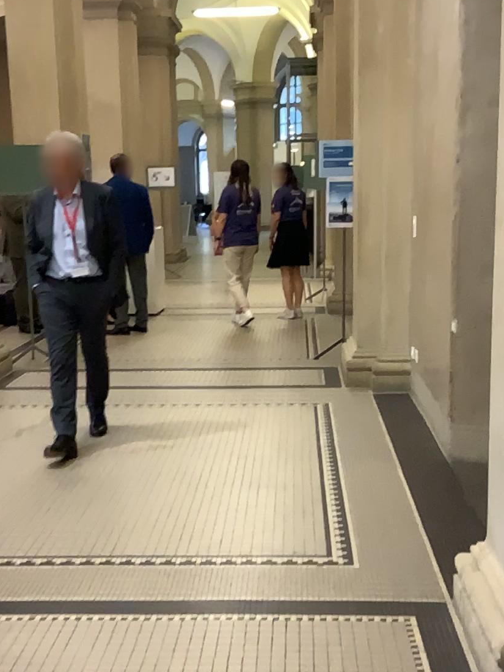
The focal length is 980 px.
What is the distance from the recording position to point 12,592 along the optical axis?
3510 millimetres

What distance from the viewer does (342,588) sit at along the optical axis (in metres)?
3.52

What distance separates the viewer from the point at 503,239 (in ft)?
8.69

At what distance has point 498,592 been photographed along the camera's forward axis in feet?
9.67

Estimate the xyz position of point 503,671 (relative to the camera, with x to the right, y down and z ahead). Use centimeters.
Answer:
(70, 94, 272)

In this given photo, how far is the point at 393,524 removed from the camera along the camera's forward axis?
415 cm

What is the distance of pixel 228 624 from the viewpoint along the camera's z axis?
3.24m

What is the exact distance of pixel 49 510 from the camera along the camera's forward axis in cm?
443

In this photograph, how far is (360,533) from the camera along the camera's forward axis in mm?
4057

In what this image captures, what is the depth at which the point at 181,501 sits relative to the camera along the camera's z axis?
454 cm
